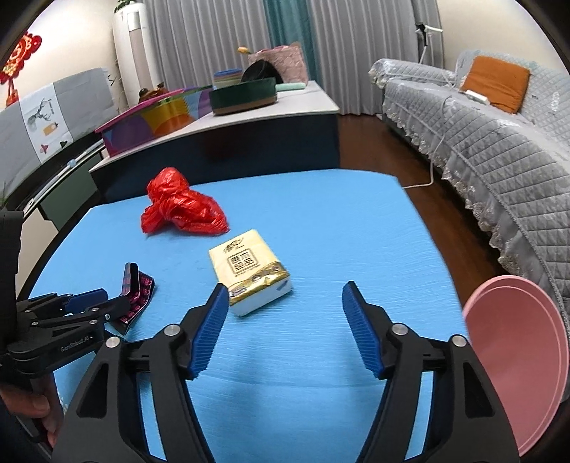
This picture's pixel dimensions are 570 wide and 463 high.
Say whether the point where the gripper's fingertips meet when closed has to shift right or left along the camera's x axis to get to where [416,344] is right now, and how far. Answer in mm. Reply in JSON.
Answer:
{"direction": "right", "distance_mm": 46}

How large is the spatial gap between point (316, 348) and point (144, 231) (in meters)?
0.28

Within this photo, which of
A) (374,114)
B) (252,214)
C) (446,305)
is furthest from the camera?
(374,114)

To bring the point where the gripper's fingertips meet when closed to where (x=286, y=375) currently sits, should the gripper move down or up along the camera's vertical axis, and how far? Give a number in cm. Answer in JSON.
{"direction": "down", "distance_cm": 6.4}

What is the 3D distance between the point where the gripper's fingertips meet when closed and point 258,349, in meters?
0.06

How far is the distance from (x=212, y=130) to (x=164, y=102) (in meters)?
0.14

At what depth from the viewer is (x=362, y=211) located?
0.25 metres

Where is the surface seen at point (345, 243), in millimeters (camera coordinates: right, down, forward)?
(62, 10, 219)

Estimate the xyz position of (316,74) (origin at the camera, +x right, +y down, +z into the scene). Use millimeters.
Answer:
(293, -1474, 1624)

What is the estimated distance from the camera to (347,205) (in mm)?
267

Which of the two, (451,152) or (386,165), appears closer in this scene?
(451,152)

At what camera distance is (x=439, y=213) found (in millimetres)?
695

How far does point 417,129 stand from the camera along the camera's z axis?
881 mm

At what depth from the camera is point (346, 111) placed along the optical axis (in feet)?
6.07

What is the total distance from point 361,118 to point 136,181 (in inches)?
78.33

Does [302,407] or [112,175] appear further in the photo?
[112,175]

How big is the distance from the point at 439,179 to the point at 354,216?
948 millimetres

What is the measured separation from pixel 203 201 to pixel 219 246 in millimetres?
86

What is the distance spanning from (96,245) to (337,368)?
0.42 metres

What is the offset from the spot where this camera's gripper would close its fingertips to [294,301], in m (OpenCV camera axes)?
(0.007, 0.021, 0.050)

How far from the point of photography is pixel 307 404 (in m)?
0.11

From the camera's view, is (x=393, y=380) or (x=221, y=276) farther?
(x=221, y=276)

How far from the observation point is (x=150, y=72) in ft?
4.25

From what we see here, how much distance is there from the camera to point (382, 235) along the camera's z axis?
219mm

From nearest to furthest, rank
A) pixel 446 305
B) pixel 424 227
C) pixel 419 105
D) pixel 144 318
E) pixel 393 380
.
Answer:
pixel 393 380
pixel 446 305
pixel 144 318
pixel 424 227
pixel 419 105

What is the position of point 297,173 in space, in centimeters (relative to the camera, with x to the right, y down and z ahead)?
(2.0, -9.7, 34.5)

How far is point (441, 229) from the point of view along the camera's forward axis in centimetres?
63.3
